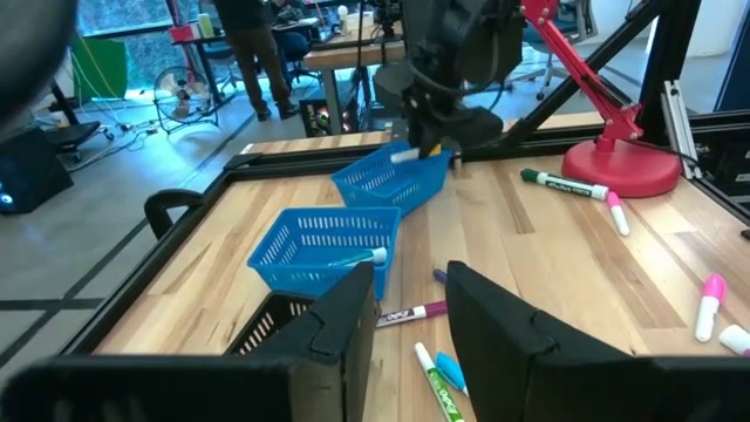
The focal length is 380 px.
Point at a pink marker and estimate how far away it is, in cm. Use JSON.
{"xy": [715, 287], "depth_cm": 34.8}
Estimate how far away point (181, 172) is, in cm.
310.1
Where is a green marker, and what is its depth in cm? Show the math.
Pixel: (574, 186)
Opposite edges: (520, 174), (607, 194)
Size in pixels = sqrt((607 - 520)**2 + (194 - 174)**2) = 89 px
Real size ~ 12.1 cm
Depth = focal length * real size / size in pixels = 380 * 12.1 / 89 = 51.7 cm
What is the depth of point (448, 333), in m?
0.360
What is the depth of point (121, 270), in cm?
206.0
